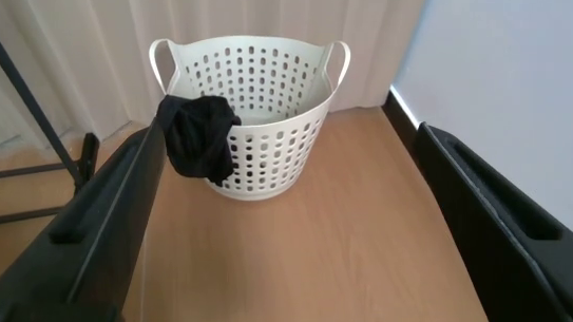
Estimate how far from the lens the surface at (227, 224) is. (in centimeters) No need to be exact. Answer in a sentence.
From the viewpoint of this photo, the surface at (227, 224) is 93 centimeters away.

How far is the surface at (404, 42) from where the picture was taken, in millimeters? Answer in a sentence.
The surface at (404, 42) is at a depth of 1049 millimeters.

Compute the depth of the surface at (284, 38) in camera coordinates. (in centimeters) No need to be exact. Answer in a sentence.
From the viewpoint of this photo, the surface at (284, 38) is 95 centimeters away.

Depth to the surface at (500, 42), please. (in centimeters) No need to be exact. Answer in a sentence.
Seen from the camera, the surface at (500, 42) lies at a depth of 75 centimeters.

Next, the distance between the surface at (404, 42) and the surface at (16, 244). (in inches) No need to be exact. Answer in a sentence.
The distance separating the surface at (404, 42) and the surface at (16, 244) is roughly 48 inches.

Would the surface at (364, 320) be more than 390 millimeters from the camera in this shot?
Yep.

